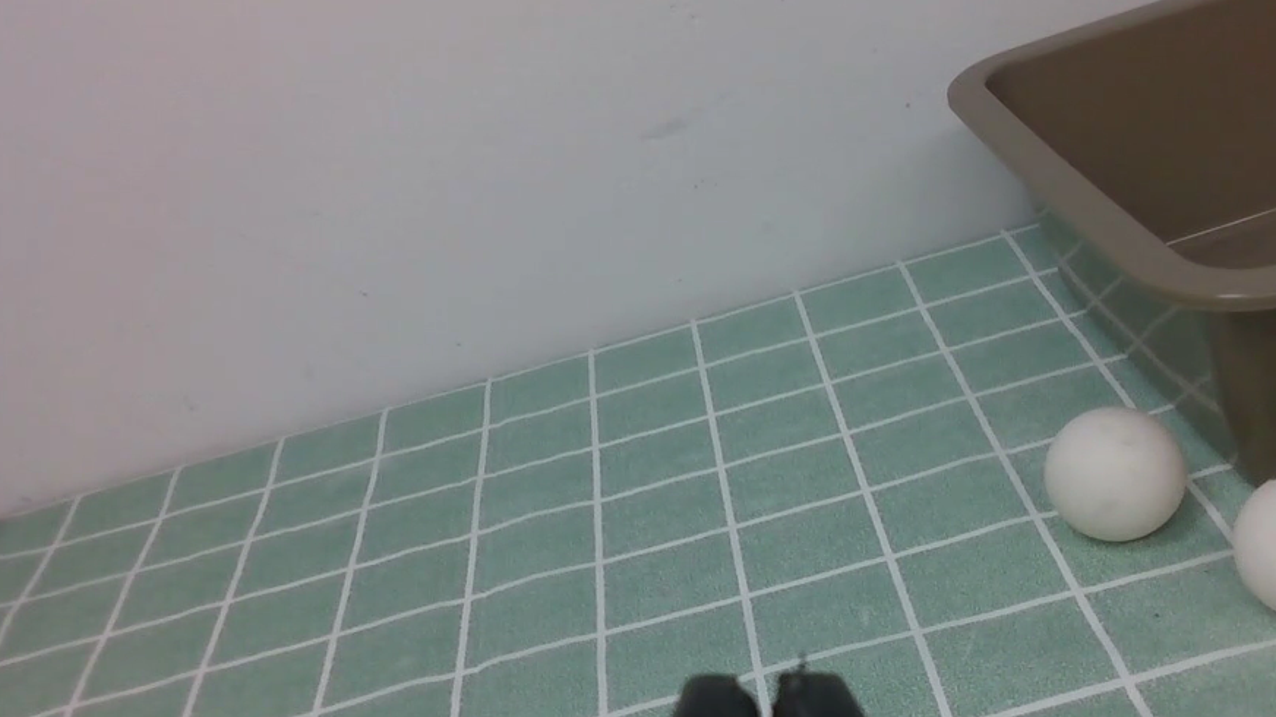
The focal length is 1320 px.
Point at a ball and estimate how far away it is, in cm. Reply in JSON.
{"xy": [1115, 457], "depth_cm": 37.8}
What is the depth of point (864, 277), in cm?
58.9
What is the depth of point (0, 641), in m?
0.51
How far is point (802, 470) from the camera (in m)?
0.47
